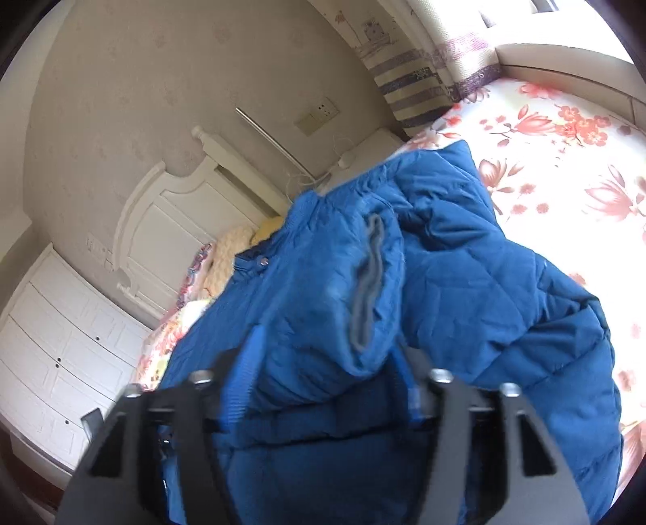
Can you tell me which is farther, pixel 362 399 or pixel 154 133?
pixel 154 133

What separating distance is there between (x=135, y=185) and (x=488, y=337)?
1.508 metres

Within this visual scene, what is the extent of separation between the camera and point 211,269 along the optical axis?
3.287 ft

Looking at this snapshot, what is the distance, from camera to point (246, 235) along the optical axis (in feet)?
3.612

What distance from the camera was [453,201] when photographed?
138mm

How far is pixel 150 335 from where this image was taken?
1.982ft

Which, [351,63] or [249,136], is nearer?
[351,63]

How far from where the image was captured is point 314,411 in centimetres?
12.1

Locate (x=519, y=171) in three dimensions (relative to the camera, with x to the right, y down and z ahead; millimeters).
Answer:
(165, -78, 148)

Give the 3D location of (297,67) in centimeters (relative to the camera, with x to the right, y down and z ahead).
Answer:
(-9.2, -75.2, 72.4)

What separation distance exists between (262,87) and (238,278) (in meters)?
0.820

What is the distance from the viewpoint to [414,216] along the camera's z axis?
0.154m

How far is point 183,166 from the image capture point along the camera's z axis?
97.8cm

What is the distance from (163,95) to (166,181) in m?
0.429

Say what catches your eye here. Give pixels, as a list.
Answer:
- grey-lined cuff (370, 283)

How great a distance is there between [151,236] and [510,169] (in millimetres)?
1552

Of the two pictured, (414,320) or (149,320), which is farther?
(149,320)

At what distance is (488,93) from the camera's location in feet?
0.707
